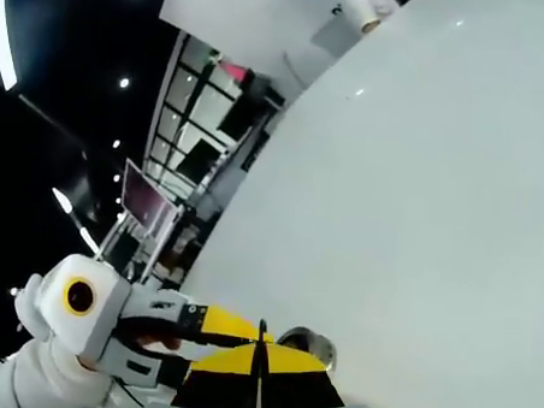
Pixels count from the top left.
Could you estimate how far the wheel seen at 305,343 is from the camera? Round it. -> 13 centimetres
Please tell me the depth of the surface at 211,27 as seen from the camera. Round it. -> 196 centimetres
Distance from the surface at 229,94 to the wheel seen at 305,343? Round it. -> 374 centimetres
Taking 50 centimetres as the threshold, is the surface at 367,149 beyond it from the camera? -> no
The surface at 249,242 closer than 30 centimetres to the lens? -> no
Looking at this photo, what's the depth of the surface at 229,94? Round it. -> 342 centimetres
